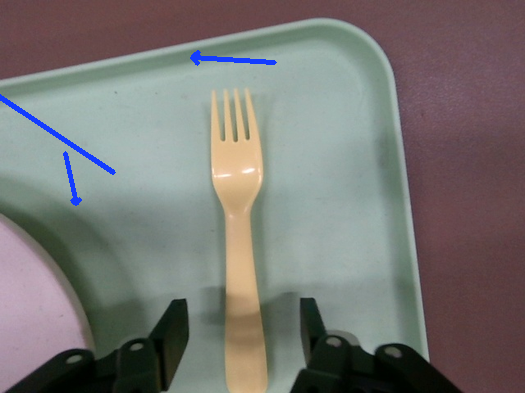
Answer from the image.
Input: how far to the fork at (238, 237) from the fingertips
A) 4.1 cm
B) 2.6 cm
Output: A
